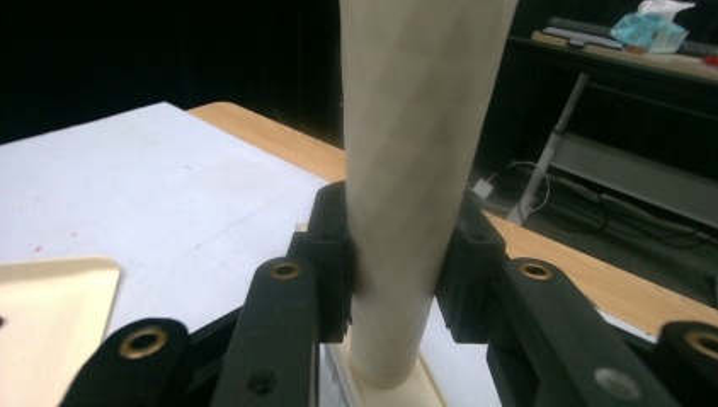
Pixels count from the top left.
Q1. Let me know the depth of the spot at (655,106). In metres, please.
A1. 1.221

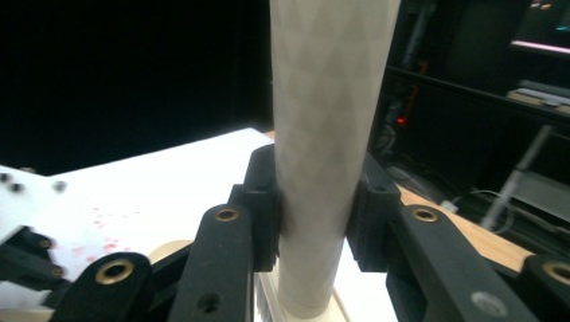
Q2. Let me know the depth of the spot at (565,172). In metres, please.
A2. 1.230

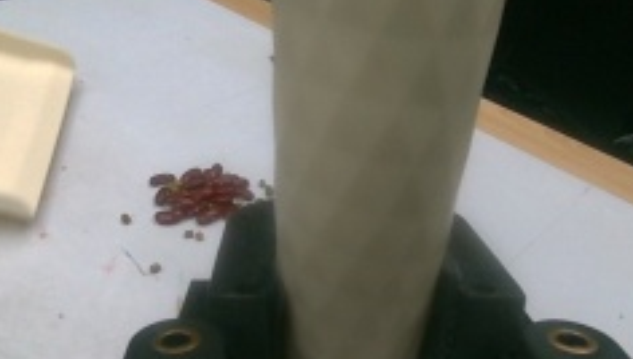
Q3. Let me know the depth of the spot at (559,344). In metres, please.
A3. 0.071

